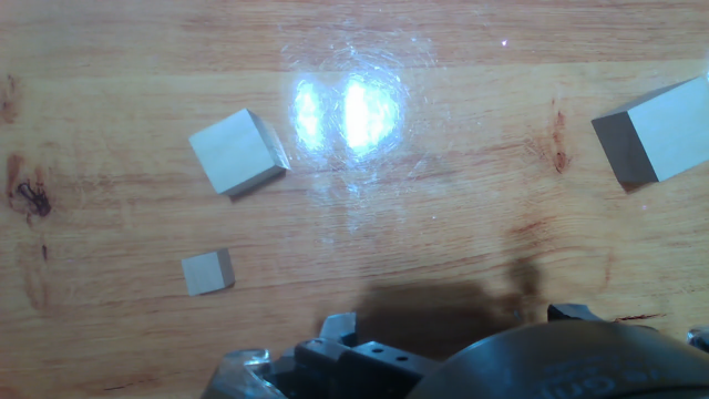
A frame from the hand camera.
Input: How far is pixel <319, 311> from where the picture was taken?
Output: Around 42.8 centimeters.
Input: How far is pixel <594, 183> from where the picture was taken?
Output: Around 42.5 centimeters.
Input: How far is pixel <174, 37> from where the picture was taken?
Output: Around 42.4 centimeters.
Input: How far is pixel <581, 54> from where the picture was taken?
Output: Around 42.2 centimeters.
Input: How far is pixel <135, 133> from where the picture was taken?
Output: Around 42.6 centimeters.
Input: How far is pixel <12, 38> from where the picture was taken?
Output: Around 42.3 centimeters.
